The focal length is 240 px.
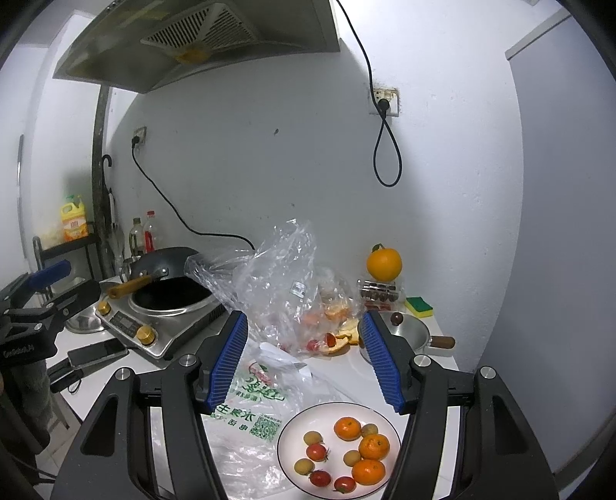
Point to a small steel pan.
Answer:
[407,334]

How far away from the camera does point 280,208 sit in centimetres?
74.0

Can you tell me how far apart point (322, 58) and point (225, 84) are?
13.80 inches

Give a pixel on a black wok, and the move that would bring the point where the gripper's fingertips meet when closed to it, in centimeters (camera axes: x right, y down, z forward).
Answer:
(177, 260), offset (-36.9, -1.0, 49.4)

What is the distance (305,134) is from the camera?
0.662m

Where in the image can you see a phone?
(96, 352)

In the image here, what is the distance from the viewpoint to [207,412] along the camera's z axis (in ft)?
0.201

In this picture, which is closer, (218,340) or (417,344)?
(218,340)

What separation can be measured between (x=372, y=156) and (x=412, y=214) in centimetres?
20.8

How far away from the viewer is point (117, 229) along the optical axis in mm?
923

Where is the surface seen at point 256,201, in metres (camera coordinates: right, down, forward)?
(-0.154, -0.163, 0.753)

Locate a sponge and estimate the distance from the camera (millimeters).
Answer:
(419, 305), 663 millimeters

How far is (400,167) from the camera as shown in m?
0.623

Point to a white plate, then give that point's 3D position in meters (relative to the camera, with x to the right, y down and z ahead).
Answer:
[292, 439], at (-0.017, 0.277, 0.270)

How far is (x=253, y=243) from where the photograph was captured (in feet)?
2.596

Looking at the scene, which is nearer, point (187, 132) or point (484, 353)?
point (484, 353)

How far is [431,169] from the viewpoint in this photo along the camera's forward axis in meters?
0.605

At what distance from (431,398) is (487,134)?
0.834 m

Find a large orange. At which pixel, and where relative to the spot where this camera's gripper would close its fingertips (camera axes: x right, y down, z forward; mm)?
[384, 264], offset (205, -5, 455)

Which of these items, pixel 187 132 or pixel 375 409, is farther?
pixel 187 132

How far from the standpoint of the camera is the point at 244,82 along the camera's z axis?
651 mm

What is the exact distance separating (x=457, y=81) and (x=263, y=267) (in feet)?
2.691

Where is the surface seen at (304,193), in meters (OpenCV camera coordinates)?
(0.002, -0.177, 0.711)
